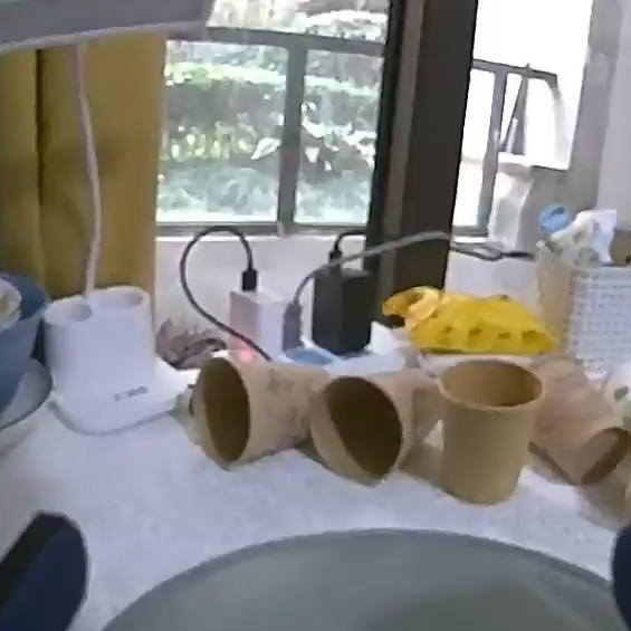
Query: Going by the photo, to move the white basket near (600, 308) to where the brown paper cup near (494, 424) is, would you go right or left? Return JSON.
Result: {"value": "left"}
Query: Taking the brown paper cup as the fixed target, in which direction, right or left, must the white desk lamp travel within the frame? Return JSON.
Result: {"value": "right"}
Query: is the brown paper cup farther from the camera than the white basket near (600, 308) or closer? one word please
Return JSON.
Result: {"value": "closer"}
Query: Is the 88 mm opening of the gripper too small for the brown paper cup? Return JSON.
Result: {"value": false}
